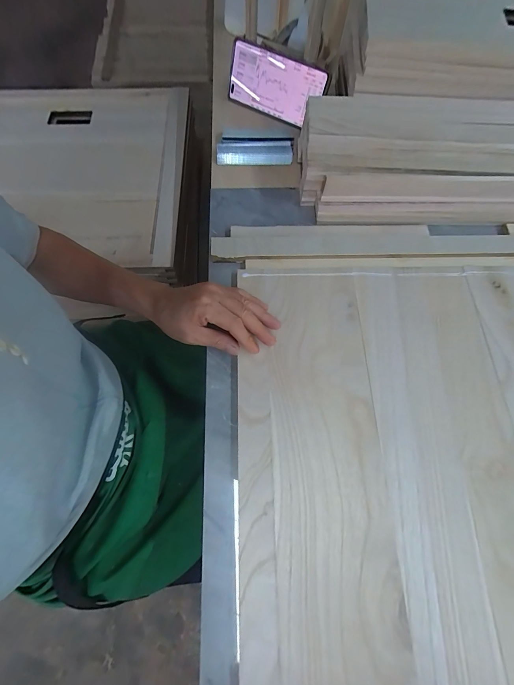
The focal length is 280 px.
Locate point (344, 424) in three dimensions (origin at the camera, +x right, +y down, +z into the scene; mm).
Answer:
(96, 90, 313)

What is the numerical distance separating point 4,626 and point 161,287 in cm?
103.1

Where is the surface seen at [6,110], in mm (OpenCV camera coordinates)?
(-498, -461, 566)

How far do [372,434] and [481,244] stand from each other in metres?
0.304

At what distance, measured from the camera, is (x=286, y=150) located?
44.2 centimetres

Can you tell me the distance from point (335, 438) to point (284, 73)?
51.4 centimetres

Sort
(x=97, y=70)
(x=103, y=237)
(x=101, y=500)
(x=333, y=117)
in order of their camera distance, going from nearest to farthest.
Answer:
(x=101, y=500), (x=333, y=117), (x=103, y=237), (x=97, y=70)

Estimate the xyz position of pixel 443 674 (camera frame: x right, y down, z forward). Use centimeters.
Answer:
(16.0, 28.5, 24.4)

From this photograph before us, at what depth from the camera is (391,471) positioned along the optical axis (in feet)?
0.974

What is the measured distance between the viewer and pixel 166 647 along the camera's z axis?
753 millimetres

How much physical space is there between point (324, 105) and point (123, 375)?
17.66 inches

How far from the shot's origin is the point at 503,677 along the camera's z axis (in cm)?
24.3

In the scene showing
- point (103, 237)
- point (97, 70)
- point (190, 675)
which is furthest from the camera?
point (97, 70)

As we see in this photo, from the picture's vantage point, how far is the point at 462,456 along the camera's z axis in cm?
30.6

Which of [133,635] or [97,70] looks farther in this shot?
[97,70]

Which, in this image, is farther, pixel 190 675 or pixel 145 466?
pixel 190 675

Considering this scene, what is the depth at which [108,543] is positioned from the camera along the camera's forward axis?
11.98 inches

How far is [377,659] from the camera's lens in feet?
0.810

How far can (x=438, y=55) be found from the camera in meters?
0.347

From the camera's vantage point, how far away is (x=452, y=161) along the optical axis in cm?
37.8

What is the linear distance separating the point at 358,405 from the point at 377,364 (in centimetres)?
5.6

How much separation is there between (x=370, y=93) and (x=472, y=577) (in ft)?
1.884

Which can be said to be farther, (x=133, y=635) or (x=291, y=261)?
(x=133, y=635)
